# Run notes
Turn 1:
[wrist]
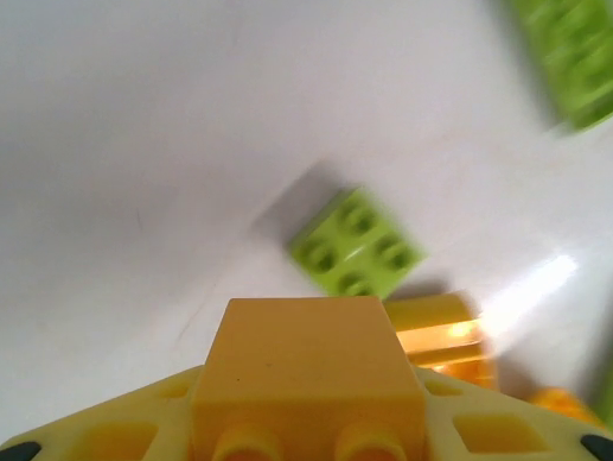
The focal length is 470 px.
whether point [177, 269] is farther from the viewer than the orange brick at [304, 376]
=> yes
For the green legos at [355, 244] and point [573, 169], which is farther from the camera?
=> point [573, 169]
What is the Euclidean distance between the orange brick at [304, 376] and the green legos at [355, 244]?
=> about 81 millimeters
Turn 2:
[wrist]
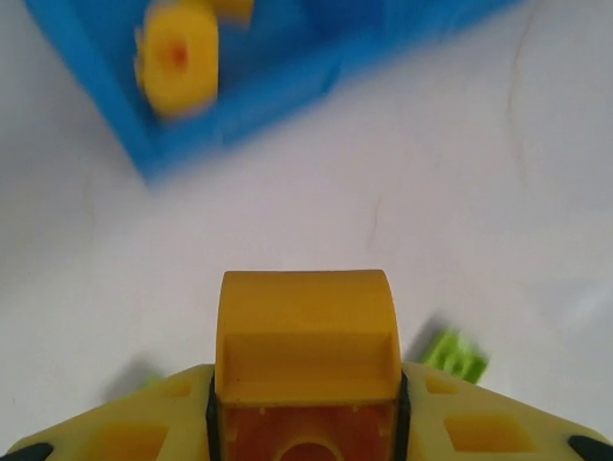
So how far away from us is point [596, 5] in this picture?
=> about 337 millimeters
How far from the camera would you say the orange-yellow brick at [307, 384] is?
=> about 81 millimeters
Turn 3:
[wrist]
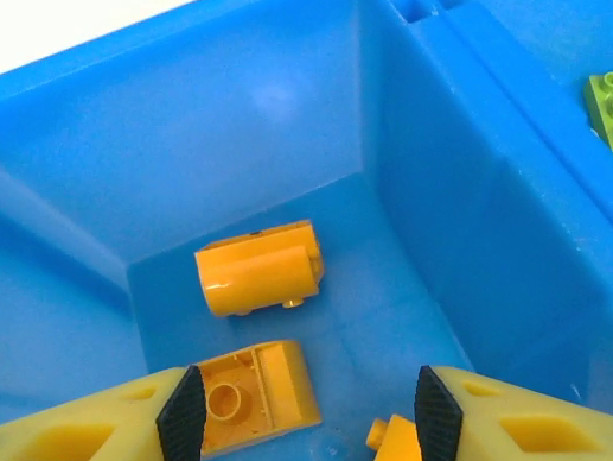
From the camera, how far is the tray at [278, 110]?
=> about 173 millimeters
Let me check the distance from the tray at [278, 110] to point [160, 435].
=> about 128 millimeters
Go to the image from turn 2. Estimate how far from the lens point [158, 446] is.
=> about 72 millimeters
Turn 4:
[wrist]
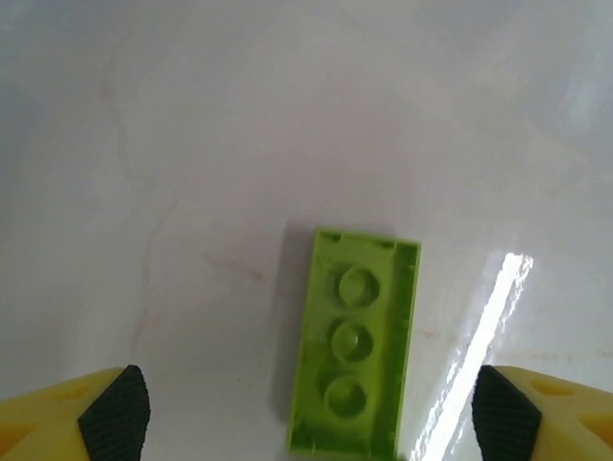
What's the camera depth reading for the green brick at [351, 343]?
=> about 140 millimeters
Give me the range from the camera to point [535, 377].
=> about 85 millimeters
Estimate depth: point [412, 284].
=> about 141 millimeters
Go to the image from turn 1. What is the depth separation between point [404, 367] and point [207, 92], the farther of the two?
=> about 83 millimeters
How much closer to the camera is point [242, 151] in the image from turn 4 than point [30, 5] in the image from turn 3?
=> 88 millimeters
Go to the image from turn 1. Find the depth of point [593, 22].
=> about 158 millimeters
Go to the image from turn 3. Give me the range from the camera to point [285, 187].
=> about 217 millimeters
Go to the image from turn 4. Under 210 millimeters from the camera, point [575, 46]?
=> yes
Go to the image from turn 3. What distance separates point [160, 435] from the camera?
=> about 70 millimeters
